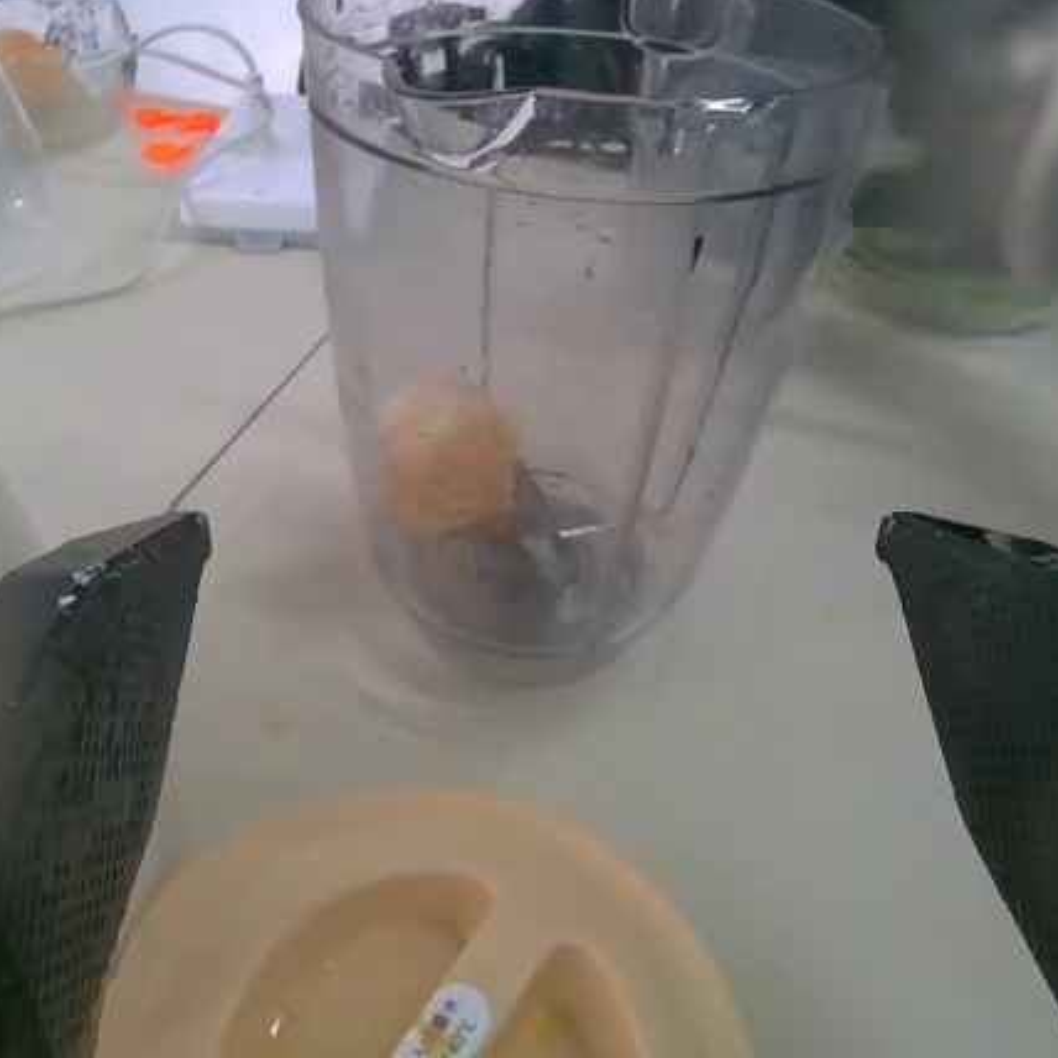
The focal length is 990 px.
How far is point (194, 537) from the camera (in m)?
0.097
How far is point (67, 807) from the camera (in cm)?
6.4
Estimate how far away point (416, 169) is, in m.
0.192
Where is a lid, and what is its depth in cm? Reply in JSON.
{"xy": [404, 923], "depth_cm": 20.6}
